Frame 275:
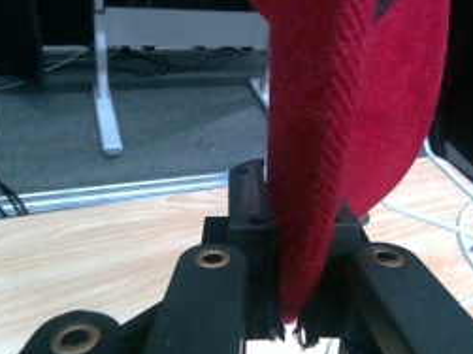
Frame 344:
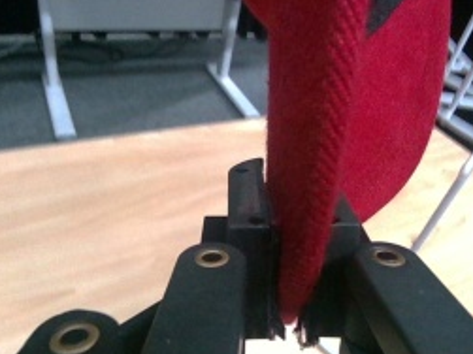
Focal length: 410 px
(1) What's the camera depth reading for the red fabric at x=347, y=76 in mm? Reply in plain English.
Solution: The red fabric at x=347, y=76 appears at a camera distance of 63 mm.
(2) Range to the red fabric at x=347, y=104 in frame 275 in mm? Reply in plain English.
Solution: Along the camera's viewing axis, the red fabric at x=347, y=104 in frame 275 is 64 mm out.
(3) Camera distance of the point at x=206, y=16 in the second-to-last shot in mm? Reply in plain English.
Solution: The range from the camera to the point at x=206, y=16 in the second-to-last shot is 1614 mm.
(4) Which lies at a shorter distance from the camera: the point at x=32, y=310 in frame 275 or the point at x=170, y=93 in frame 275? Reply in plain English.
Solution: Checking the point at x=32, y=310 in frame 275 against the point at x=170, y=93 in frame 275, the one with less depth is the point at x=32, y=310 in frame 275.
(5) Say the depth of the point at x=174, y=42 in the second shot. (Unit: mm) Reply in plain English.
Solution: From where the picture was taken, the point at x=174, y=42 in the second shot is about 2178 mm away.
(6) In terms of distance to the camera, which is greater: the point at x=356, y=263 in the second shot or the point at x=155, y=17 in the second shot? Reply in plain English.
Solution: Of the two, the point at x=356, y=263 in the second shot and the point at x=155, y=17 in the second shot, the farther is the point at x=155, y=17 in the second shot.
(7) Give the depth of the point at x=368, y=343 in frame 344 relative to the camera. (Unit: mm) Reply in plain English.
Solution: Along the camera's viewing axis, the point at x=368, y=343 in frame 344 is 74 mm out.
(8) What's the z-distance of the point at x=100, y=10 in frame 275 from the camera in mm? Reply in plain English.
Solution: Looking through the camera, the point at x=100, y=10 in frame 275 is about 1444 mm away.
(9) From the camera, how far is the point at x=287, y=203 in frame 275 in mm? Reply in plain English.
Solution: The point at x=287, y=203 in frame 275 appears at a camera distance of 80 mm.
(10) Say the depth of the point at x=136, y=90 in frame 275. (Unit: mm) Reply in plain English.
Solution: The camera depth at the point at x=136, y=90 in frame 275 is 1806 mm.
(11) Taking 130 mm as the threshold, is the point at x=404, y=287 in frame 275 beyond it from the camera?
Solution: No.
